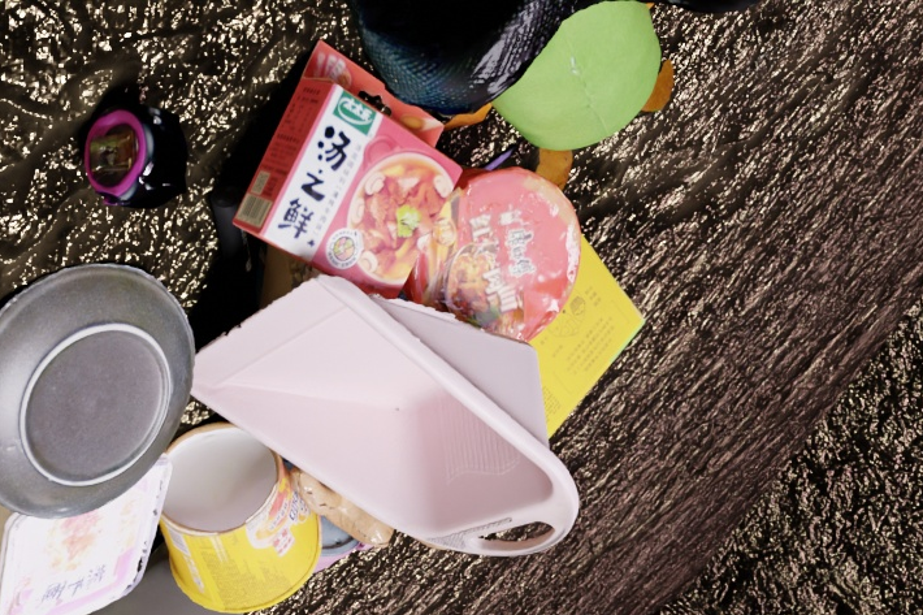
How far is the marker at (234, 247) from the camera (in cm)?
82.9
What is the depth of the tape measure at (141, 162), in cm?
66.2
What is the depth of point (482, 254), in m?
0.846
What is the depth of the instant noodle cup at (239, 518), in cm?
98.9
